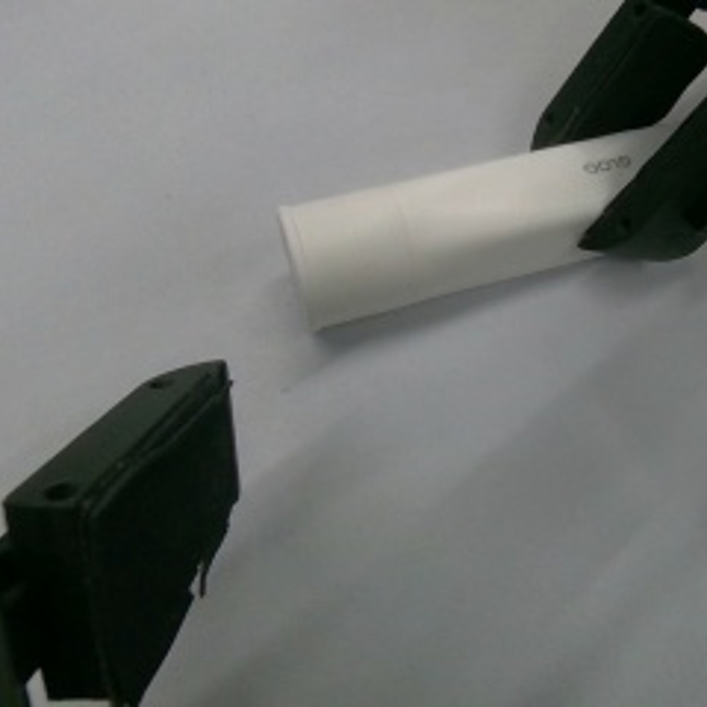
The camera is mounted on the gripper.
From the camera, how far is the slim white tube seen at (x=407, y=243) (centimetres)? 12.3 centimetres
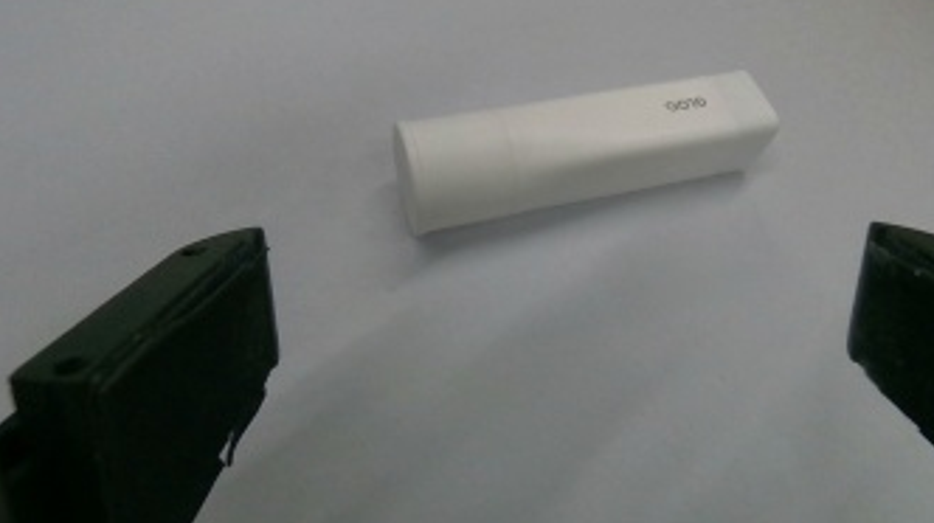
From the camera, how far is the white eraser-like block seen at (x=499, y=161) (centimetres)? 13.0 centimetres
